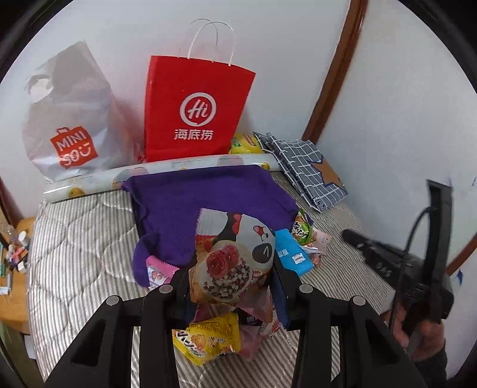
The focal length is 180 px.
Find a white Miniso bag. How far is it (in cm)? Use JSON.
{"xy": [90, 128], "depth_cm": 23.3}
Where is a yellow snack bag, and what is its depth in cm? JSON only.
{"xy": [206, 340], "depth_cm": 15.0}
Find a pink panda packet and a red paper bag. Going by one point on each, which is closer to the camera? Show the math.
Pink panda packet: pixel (234, 245), depth ≈ 8.5 cm
Red paper bag: pixel (194, 98), depth ≈ 34.2 cm
Depths: 8.5 < 34.2
Answer: pink panda packet
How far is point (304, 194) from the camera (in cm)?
49.9
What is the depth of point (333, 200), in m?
0.51
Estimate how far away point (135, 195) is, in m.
0.30
